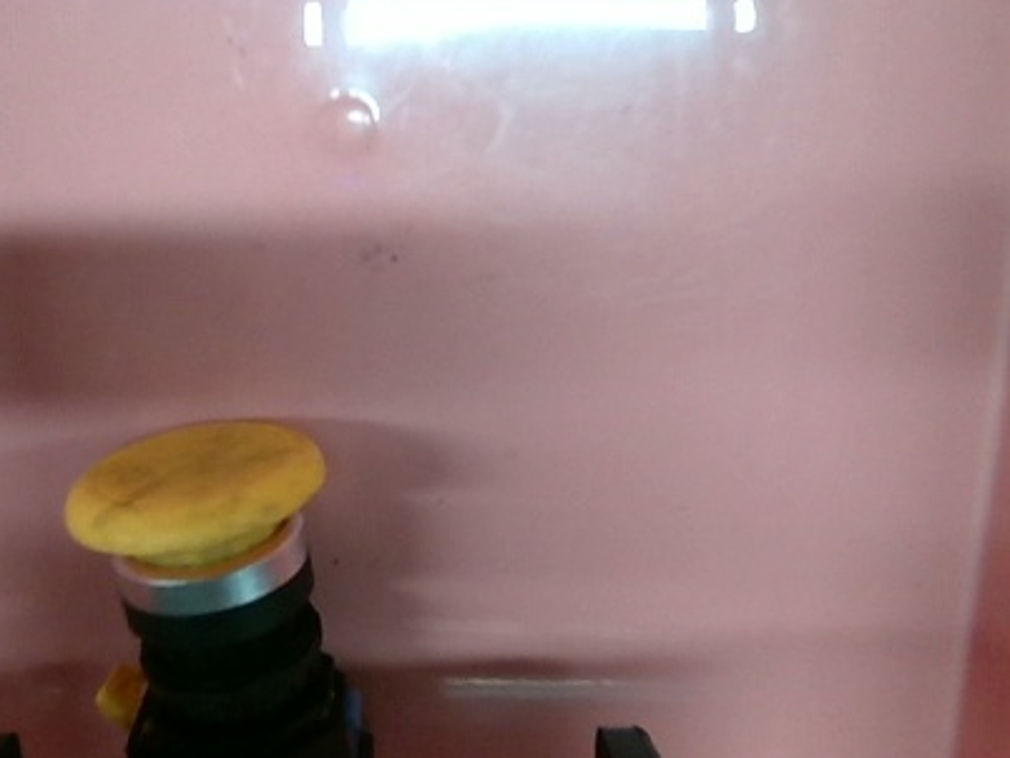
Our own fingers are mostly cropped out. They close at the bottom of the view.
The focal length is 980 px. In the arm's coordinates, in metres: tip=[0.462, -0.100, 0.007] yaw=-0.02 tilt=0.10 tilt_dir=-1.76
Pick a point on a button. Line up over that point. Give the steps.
Button: at (224, 668)
Going straight down, the gripper lands at: (310, 749)
Offset right in the image ≈ -0.011 m
Offset up in the image ≈ 0.023 m
Image right, in the arm's axes = (cos(yaw), sin(yaw)) = (cos(-0.02), sin(-0.02)) = (1.000, -0.020)
Image up, in the arm's axes = (-sin(yaw), cos(yaw)) = (0.020, 1.000)
Move = offset right × image right + offset up × image up = -0.011 × (1.000, -0.020) + 0.023 × (0.020, 1.000) = (-0.011, 0.023) m
New position = tip + move = (0.462, -0.100) + (-0.011, 0.023) = (0.451, -0.077) m
Distance to move = √((-0.011)² + 0.023²) = 0.025 m
Lined up before moving (within 0.02 m)? 0.025 ≥ 0.02, so no
